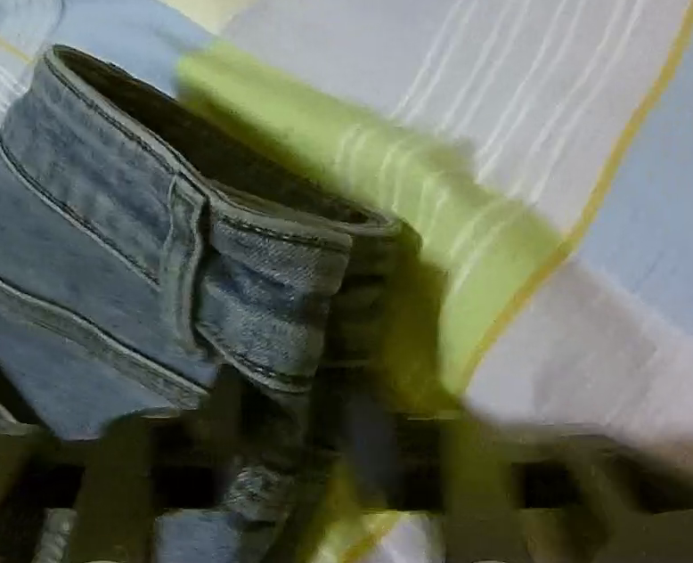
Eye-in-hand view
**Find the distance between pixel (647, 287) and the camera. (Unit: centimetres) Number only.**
15.7

